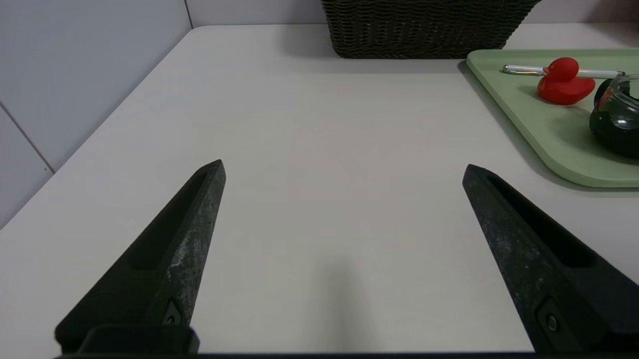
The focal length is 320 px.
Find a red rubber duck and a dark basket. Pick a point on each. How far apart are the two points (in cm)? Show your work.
Red rubber duck: at (562, 88), depth ≈ 33.7 cm
Dark basket: at (382, 29), depth ≈ 40.8 cm
Offset across the image ≈ 20.0 cm
Depth offset = 40.8 - 33.7 = 7.1 cm
Straight-line distance = √(offset across the image² + depth offset²) = √(20.0² + 7.1²) = 21.2 cm
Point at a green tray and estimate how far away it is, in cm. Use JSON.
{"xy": [551, 125], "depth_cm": 31.7}
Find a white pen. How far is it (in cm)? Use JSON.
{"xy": [511, 69], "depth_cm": 40.1}
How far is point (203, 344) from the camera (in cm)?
17.1
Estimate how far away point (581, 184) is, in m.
0.254
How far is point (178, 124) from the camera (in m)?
0.335
